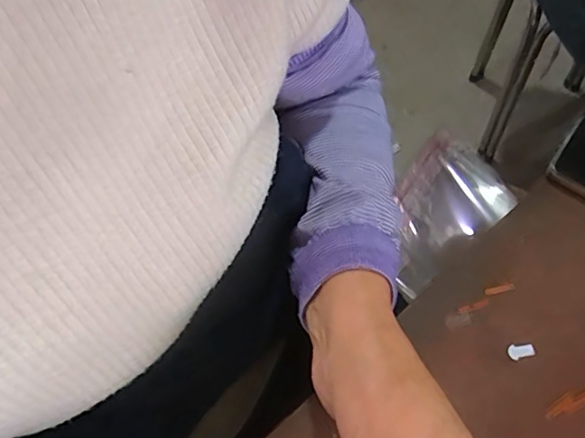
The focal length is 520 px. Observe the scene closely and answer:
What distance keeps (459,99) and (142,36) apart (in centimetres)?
177.6

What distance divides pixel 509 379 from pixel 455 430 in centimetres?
11.7

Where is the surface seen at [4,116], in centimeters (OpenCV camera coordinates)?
(-10.8, -3.9, 21.5)

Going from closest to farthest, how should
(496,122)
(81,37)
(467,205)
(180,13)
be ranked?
(81,37) < (180,13) < (467,205) < (496,122)

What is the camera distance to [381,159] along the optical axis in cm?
34.8

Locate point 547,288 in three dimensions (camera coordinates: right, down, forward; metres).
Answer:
(0.184, 0.051, 0.353)

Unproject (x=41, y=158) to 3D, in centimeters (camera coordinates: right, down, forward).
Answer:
(-9.8, -2.4, 22.3)

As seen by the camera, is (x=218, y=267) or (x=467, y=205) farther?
(x=467, y=205)

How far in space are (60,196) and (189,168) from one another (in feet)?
0.177

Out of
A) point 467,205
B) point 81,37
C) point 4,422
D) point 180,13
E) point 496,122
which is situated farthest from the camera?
point 496,122

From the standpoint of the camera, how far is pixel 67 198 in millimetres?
232

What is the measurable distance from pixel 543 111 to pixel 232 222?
1.519 m

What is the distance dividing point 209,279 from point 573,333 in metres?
0.246

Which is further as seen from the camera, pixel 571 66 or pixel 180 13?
pixel 571 66

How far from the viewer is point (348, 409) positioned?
23.3 centimetres

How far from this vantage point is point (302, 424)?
0.319 meters

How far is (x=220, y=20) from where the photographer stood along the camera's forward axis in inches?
9.62

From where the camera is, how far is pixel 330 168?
1.091 ft

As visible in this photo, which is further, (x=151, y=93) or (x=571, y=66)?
(x=571, y=66)

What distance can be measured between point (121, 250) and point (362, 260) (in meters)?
0.119

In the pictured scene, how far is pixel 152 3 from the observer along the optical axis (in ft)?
0.740

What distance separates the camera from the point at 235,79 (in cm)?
25.3

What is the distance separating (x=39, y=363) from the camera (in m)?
0.255
